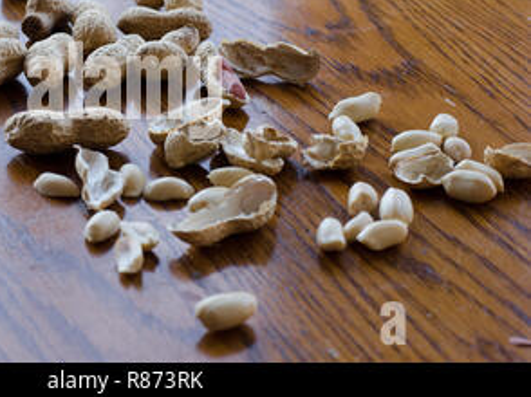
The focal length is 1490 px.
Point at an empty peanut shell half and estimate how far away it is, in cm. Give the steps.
Position in the image: (230, 213)
Endpoints: (179, 239), (275, 190)
Apparent span = sqrt((275 - 179)**2 + (239 - 190)**2) = 108 px
Physical span ~ 3.4 cm
Depth = focal length * physical span / apparent span = 1490 * 3.4 / 108 = 46.9 cm
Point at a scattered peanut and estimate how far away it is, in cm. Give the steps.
Position in the image: (65, 130)
Endpoints: (6, 132), (129, 127)
Apparent span = sqrt((129 - 6)**2 + (132 - 127)**2) = 123 px
Physical span ~ 4.1 cm
Depth = focal length * physical span / apparent span = 1490 * 4.1 / 123 = 49.7 cm
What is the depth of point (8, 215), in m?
0.466
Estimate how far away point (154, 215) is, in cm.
47.1
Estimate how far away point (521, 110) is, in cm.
52.9
